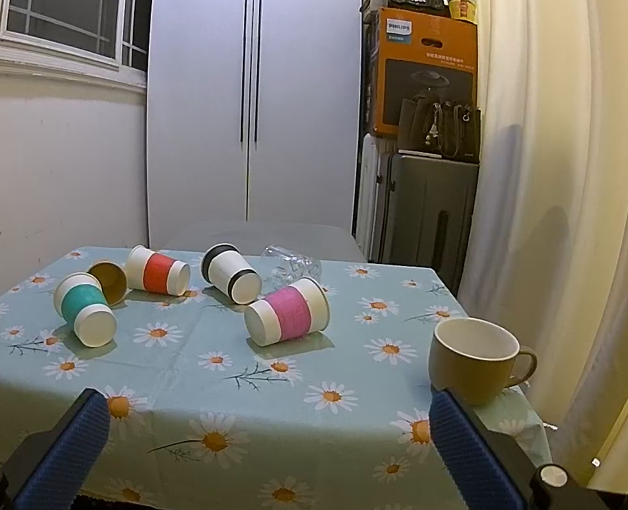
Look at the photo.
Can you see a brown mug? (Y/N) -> Y
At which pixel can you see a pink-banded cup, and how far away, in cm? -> (287, 312), 48 cm
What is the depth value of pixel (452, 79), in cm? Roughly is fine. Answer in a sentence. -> The scene depth at pixel (452, 79) is 142 cm.
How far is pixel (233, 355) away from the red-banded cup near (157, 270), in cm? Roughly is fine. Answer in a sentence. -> In the real scene, pixel (233, 355) and the red-banded cup near (157, 270) are separated by 21 cm, point to point.
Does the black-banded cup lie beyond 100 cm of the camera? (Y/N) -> N
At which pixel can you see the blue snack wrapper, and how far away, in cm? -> There isn't a blue snack wrapper in this view.
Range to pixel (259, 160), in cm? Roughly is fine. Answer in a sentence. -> In camera coordinates, pixel (259, 160) has a depth of 179 cm.
